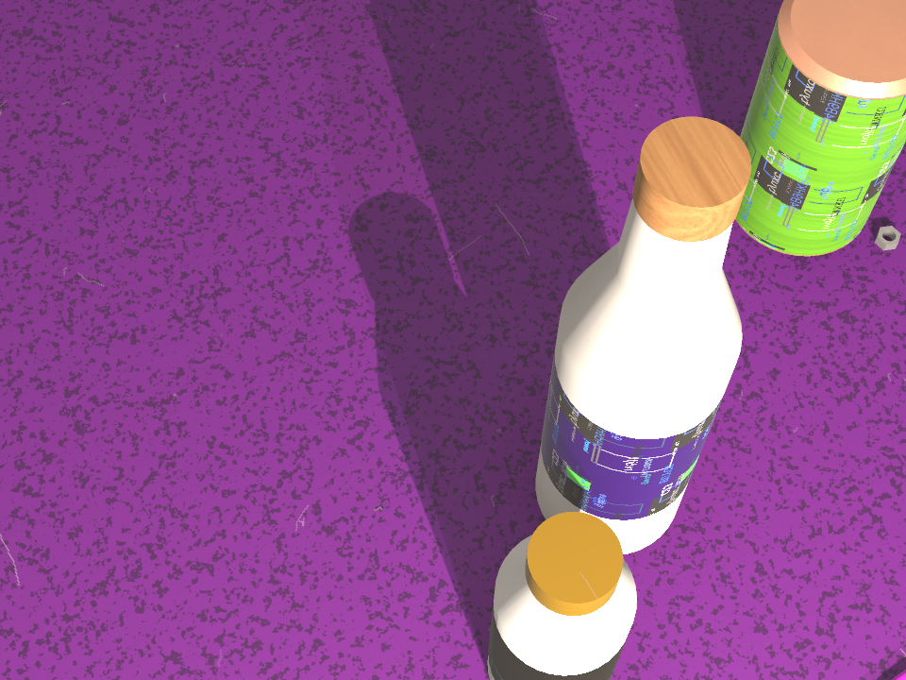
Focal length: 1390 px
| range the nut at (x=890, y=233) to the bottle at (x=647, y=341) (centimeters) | 25.8 |
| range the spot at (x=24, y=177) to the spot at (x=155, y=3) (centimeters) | 11.8 |
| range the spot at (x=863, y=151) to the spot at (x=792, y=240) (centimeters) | 6.9 |
